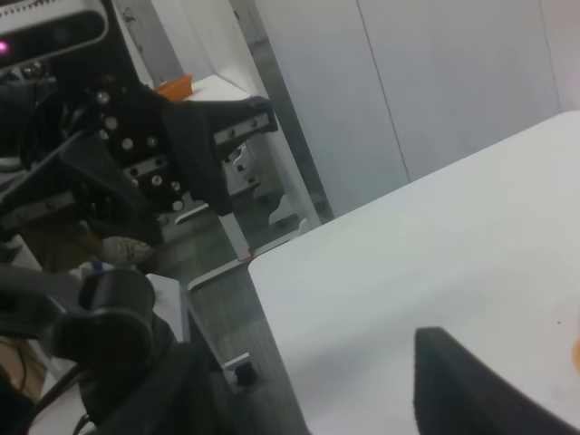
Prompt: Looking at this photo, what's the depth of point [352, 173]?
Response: 5.7 ft.

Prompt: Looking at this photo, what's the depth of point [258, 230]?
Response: 8.2 ft.

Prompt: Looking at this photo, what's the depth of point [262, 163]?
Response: 8.3 ft.

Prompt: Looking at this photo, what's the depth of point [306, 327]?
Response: 2.1 ft.

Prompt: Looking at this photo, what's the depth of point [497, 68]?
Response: 3.5 ft.

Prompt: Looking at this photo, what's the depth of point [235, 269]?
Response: 7.9 ft.

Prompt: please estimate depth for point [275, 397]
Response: 5.3 ft.

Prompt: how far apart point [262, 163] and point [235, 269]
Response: 1.6 ft.

